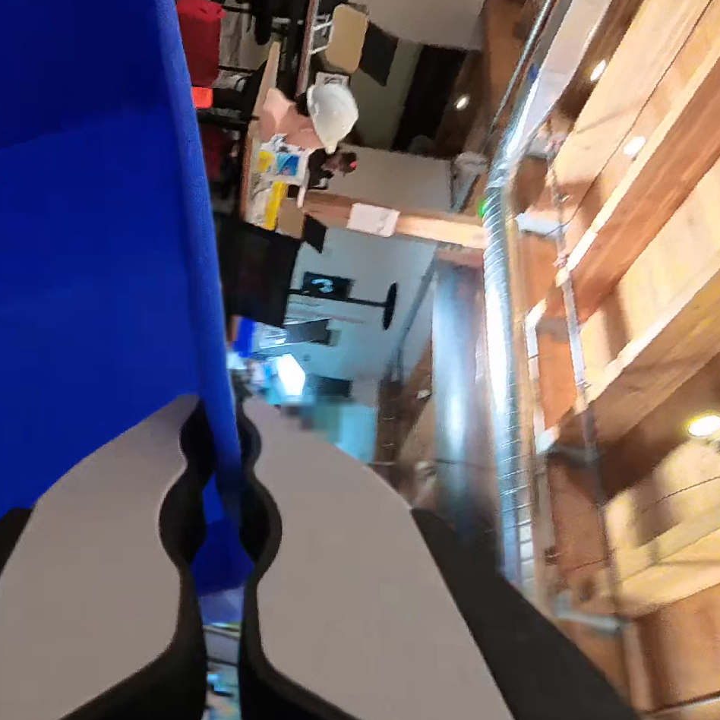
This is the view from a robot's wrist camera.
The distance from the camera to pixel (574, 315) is 463.6 centimetres.
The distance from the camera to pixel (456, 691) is 6.7 centimetres.
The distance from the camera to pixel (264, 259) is 278.4 centimetres.
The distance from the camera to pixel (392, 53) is 429.5 centimetres.
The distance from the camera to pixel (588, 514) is 460.3 centimetres.
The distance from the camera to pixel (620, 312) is 515.2 centimetres.
